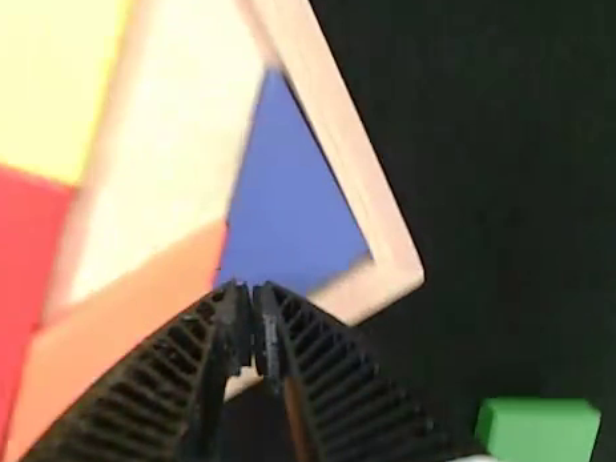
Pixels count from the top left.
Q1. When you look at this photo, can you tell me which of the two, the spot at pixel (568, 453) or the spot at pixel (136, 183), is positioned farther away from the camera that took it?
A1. My answer is the spot at pixel (568, 453).

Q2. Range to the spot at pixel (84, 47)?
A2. I'd say 126 millimetres.

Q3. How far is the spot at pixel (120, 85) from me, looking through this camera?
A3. Approximately 130 millimetres.

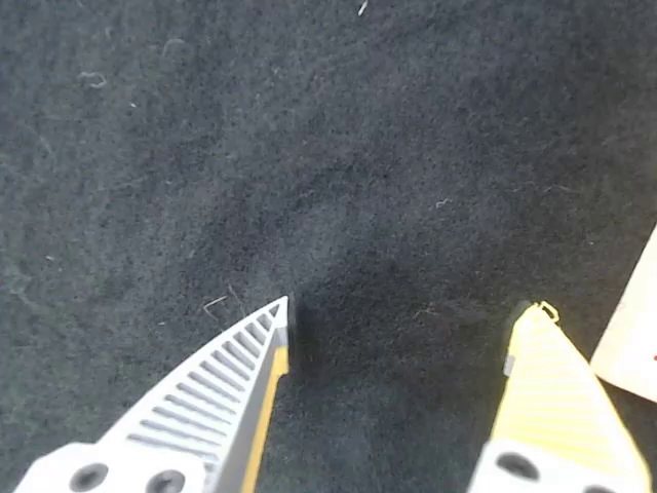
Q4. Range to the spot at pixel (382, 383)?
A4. I'd say 127 millimetres.

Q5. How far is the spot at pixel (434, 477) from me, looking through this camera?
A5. Approximately 131 millimetres.

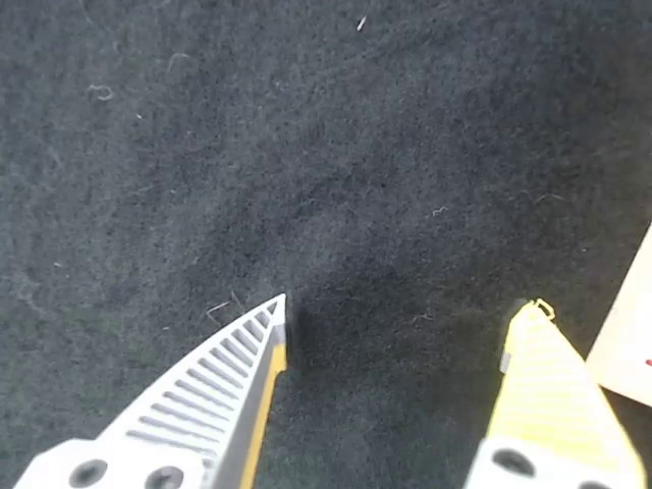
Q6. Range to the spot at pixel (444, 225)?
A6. I'd say 125 millimetres.

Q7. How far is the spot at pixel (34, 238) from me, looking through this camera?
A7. Approximately 124 millimetres.

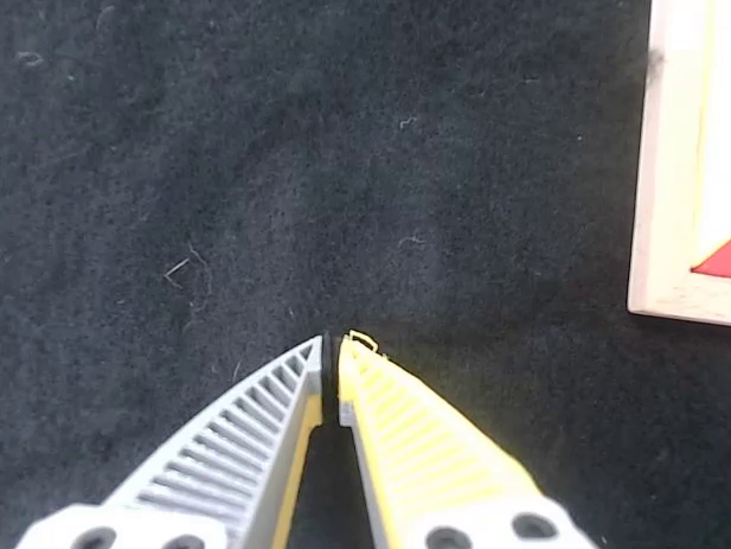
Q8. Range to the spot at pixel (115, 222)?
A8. I'd say 128 millimetres.

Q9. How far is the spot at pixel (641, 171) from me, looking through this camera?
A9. Approximately 128 millimetres.

